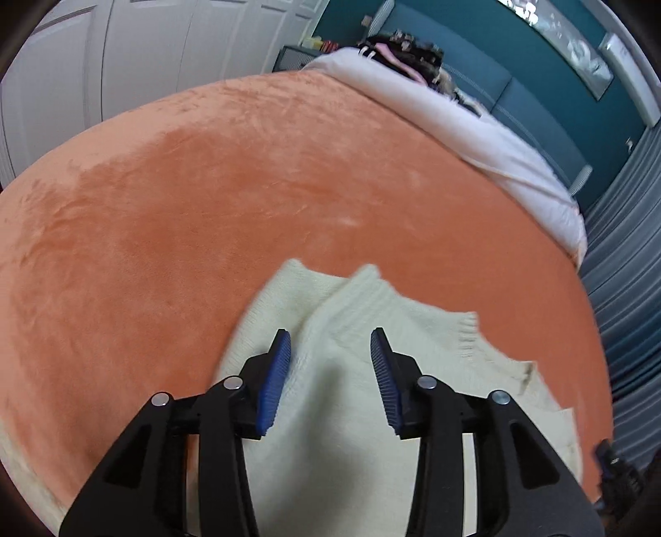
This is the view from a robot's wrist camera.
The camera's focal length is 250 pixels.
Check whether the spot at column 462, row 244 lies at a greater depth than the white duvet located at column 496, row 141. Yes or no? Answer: No
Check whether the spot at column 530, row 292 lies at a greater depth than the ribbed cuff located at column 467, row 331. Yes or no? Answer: Yes
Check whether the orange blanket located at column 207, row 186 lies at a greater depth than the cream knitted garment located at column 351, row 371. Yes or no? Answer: Yes
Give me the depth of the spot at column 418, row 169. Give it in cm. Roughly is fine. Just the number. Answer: 46
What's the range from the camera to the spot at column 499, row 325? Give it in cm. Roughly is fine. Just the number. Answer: 29
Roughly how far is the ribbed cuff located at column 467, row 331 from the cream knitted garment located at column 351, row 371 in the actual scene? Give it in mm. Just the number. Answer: 144
